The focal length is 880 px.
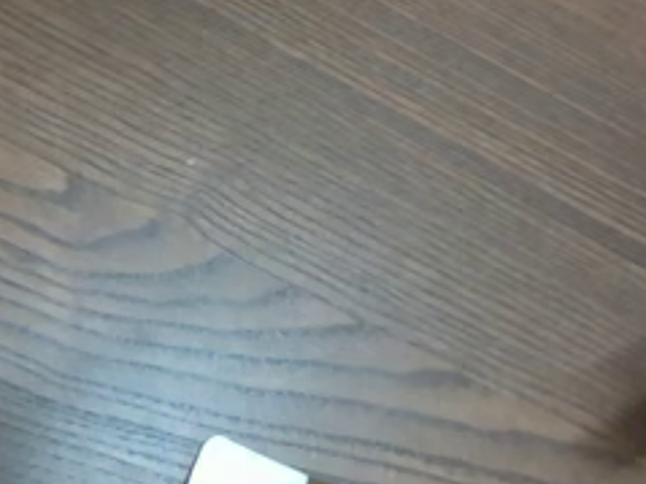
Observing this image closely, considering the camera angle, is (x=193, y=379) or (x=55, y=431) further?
(x=193, y=379)

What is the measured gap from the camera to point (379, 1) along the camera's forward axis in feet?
1.32

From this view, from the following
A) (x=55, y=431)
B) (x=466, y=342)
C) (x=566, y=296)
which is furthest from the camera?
(x=566, y=296)

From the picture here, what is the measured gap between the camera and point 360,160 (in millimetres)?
384

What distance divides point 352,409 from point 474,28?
179 millimetres

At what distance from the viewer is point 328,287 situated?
367mm

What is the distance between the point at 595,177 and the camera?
1.425 feet

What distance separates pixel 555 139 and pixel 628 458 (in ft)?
0.47

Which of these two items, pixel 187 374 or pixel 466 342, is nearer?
pixel 187 374

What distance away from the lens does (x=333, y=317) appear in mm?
366

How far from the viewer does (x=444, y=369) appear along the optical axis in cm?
38.4

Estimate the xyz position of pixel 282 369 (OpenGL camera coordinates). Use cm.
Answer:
(-1.7, -5.0, -35.2)

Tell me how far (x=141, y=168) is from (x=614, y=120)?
8.88 inches

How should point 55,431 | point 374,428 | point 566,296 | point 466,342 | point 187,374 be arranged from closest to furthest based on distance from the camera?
point 55,431, point 187,374, point 374,428, point 466,342, point 566,296

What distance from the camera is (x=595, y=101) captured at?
1.450 ft

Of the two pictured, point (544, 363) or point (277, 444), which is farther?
point (544, 363)

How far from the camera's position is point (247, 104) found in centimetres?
36.7

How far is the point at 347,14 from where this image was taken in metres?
0.39

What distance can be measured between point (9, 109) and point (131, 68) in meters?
0.05

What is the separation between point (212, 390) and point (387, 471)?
0.08m

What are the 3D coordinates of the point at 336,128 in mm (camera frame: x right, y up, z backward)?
(4, 47, -382)

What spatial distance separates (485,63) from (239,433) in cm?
19.9

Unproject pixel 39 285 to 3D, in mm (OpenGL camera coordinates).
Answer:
(-105, -15, -316)
